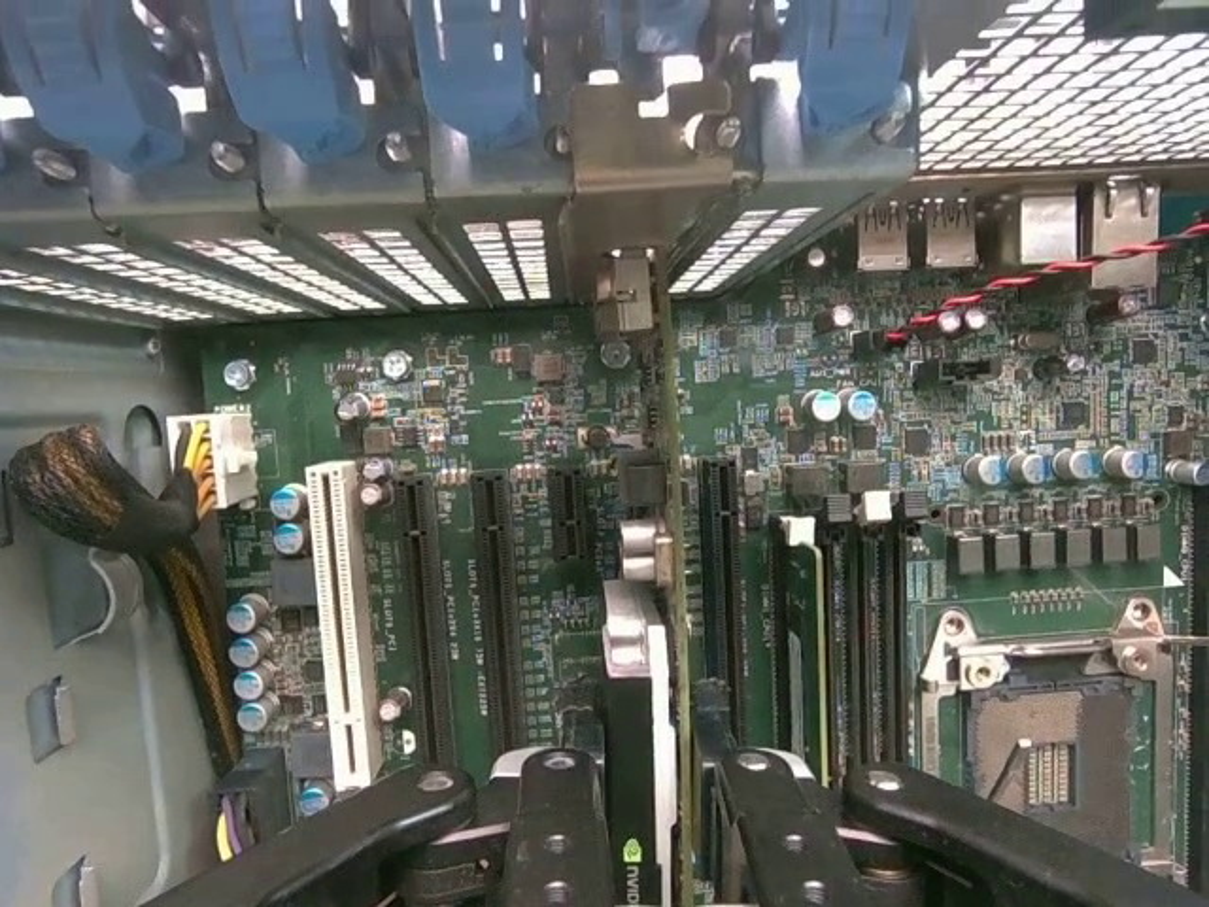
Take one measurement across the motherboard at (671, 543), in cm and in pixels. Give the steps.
True size ~ 27.5 cm
Edges: (222, 526), (1191, 563)
Size in pixels = sqrt((1191 - 222)**2 + (563 - 526)**2) = 970 px
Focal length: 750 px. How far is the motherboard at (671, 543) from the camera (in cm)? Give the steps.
Depth = focal length * true size / size in pixels = 750 * 27.5 / 970 = 21.3 cm
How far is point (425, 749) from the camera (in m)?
0.206
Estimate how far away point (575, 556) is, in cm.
19.9
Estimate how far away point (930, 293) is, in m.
0.203
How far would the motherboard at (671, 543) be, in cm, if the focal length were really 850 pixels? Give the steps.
Depth = focal length * true size / size in pixels = 850 * 27.5 / 970 = 24.1 cm
